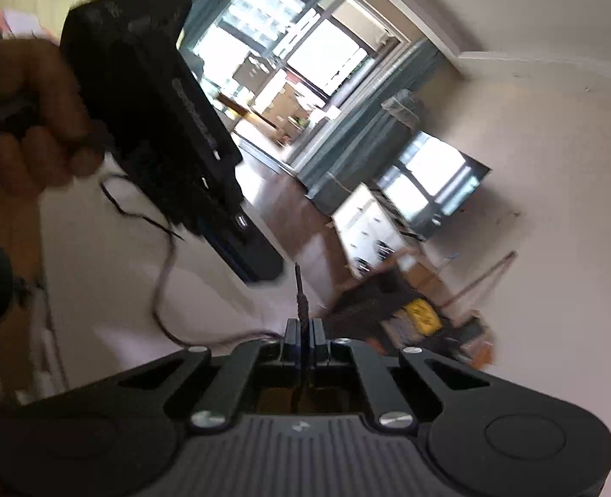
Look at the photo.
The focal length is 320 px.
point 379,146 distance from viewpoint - 3253 millimetres
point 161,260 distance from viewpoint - 296 millimetres
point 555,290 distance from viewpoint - 1309 millimetres
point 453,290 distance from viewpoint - 1928 millimetres
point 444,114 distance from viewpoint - 3088 millimetres
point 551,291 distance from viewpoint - 1326 millimetres
